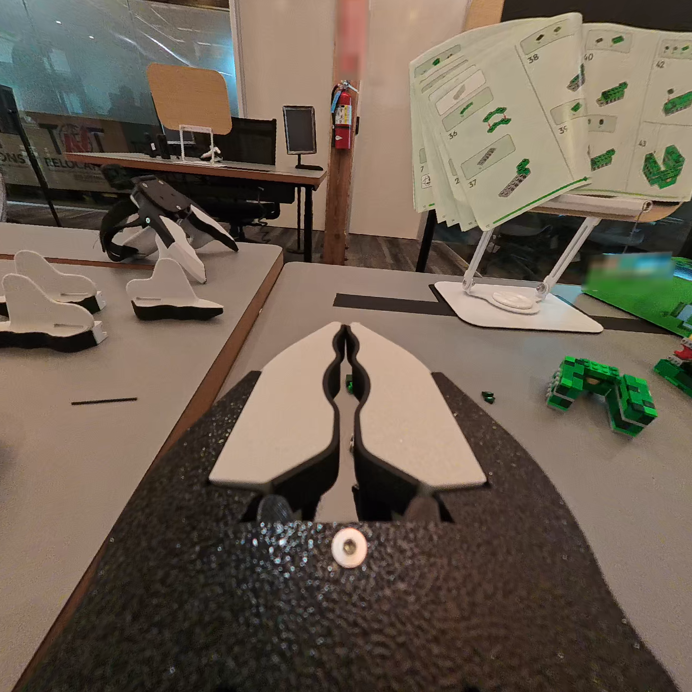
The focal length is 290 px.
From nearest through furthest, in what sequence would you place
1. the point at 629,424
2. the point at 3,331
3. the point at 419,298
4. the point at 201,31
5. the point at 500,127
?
the point at 3,331 < the point at 629,424 < the point at 500,127 < the point at 419,298 < the point at 201,31

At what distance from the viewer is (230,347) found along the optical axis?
0.28m

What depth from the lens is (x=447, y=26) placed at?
108.33 inches

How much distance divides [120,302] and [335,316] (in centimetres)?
24.8

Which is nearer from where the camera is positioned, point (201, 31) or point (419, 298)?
point (419, 298)

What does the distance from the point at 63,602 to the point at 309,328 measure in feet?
0.95

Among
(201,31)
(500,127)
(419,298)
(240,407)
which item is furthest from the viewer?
(201,31)

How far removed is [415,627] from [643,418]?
1.039ft

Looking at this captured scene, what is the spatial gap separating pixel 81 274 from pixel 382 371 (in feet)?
1.50

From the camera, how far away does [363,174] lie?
341.8 centimetres

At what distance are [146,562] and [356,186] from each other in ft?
12.98

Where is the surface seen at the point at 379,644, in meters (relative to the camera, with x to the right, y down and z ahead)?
(0.005, 0.041, 0.040)

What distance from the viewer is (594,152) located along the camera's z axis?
0.36m

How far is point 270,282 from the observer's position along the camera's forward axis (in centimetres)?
44.4

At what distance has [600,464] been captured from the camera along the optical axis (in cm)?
23.3

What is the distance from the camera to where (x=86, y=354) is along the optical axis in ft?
0.80

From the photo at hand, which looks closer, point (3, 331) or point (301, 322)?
point (3, 331)

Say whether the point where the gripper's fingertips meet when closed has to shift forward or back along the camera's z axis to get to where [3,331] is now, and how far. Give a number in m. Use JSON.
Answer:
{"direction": "forward", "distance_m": 0.087}

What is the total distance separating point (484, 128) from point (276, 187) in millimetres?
1394

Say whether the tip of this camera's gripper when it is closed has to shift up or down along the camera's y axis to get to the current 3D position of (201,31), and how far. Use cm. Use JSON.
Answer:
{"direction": "up", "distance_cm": 299.6}

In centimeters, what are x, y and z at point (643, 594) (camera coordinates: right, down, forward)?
(16.5, 13.8, 16.1)

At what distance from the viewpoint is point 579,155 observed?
30.8 cm

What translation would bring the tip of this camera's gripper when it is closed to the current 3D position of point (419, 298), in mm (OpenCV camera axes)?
(121, -69, 338)

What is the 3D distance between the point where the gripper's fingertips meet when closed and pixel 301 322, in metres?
0.24

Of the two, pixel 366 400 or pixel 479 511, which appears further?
pixel 366 400

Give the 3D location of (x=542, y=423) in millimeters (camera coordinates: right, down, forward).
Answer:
(180, 71, 265)

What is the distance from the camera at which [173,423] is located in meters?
0.19
